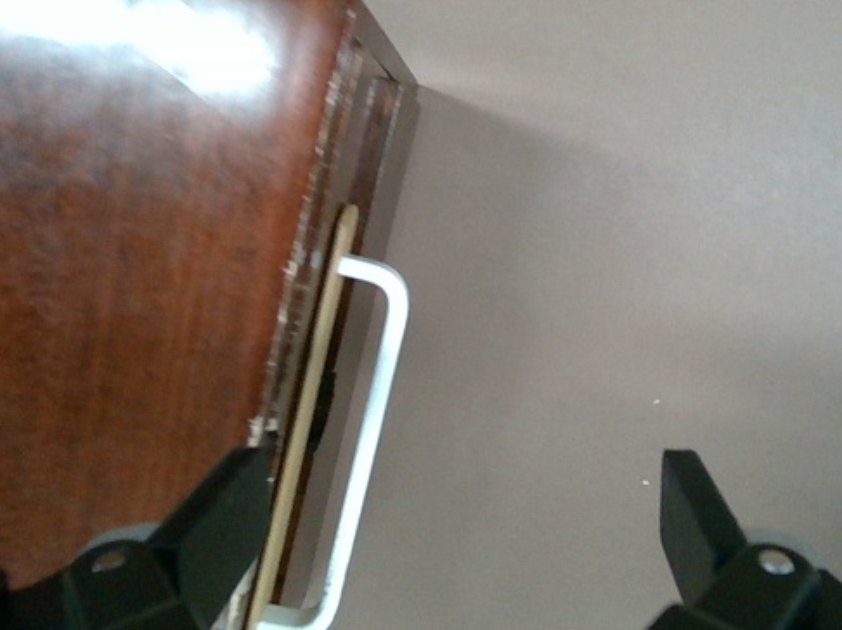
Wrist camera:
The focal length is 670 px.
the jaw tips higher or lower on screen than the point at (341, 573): Higher
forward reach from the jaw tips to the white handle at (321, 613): 11 cm
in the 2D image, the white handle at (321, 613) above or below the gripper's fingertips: Below
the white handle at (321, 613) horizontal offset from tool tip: Left 7 cm
